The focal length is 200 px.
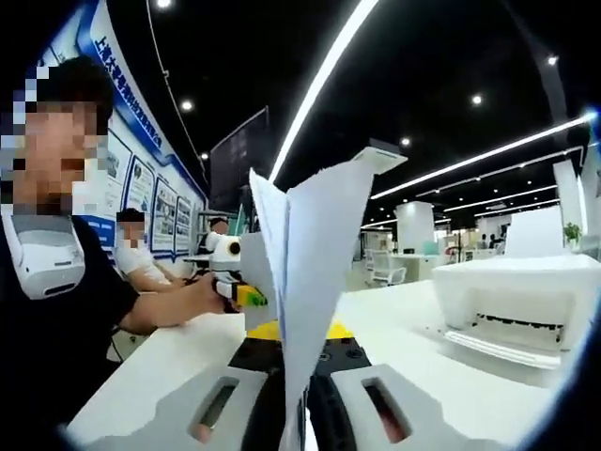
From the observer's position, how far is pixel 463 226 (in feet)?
9.015

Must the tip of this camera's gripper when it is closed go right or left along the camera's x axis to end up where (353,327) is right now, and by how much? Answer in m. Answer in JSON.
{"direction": "right", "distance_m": 0.119}

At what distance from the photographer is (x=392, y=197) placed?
549.7cm

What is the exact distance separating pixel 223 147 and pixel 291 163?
3418 millimetres

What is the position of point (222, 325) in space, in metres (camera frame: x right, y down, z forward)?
(-0.189, 0.236, 0.414)

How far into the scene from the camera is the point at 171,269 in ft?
9.683

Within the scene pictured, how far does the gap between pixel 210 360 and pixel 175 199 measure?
3702 mm

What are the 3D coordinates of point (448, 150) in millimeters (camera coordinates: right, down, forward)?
(3018, -1583, 2948)

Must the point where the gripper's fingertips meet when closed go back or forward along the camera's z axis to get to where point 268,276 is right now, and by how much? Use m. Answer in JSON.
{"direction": "forward", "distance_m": 0.124}

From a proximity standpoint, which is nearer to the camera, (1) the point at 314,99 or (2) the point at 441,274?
(2) the point at 441,274

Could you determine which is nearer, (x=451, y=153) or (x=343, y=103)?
(x=343, y=103)

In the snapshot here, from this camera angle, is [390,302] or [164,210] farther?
[164,210]

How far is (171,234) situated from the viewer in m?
3.003

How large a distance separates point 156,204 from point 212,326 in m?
2.778

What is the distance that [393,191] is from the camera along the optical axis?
16.455 ft

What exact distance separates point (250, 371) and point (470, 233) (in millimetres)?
6309

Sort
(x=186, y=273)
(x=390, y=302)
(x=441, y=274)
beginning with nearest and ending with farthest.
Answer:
(x=441, y=274) → (x=390, y=302) → (x=186, y=273)

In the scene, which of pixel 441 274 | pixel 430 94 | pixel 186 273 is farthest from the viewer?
pixel 186 273

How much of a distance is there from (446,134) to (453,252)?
2.266 m

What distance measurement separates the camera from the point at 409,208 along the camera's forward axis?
18.317ft

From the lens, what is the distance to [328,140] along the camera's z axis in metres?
3.373

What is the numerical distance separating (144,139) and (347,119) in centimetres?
295.2

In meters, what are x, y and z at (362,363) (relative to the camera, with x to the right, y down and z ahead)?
(0.025, 0.053, 0.062)

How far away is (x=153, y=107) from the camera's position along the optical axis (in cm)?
165.9

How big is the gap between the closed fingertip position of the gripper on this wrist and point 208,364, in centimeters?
25.5

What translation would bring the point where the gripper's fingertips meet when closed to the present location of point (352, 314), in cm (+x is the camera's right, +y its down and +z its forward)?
(14.4, 19.6, 40.1)

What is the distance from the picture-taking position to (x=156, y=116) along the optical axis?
1.824m
